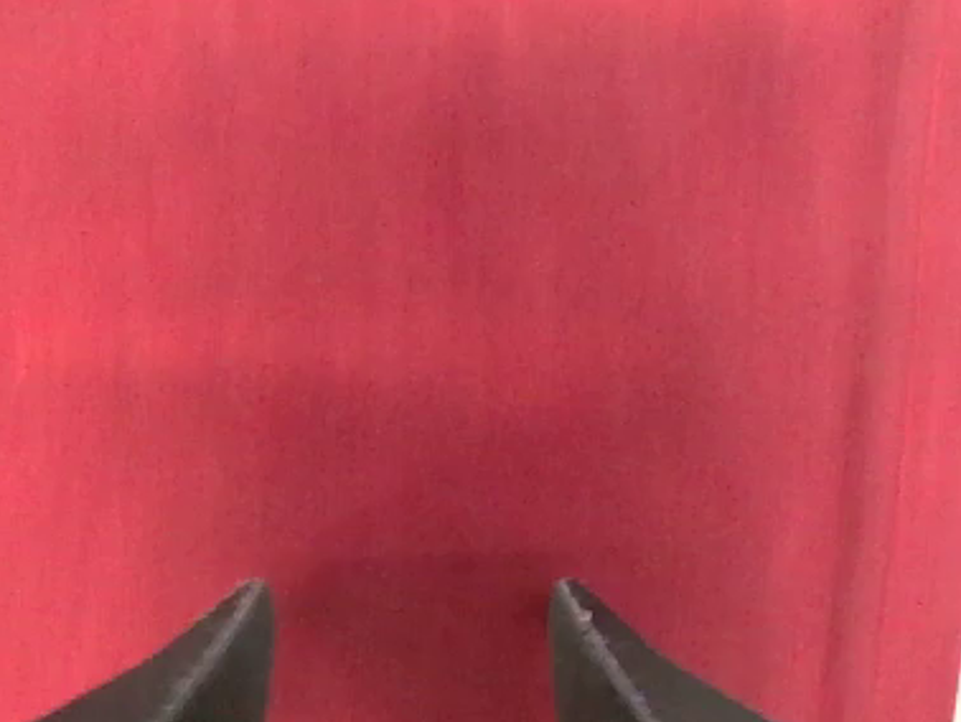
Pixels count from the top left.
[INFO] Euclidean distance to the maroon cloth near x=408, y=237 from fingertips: 5.3 centimeters
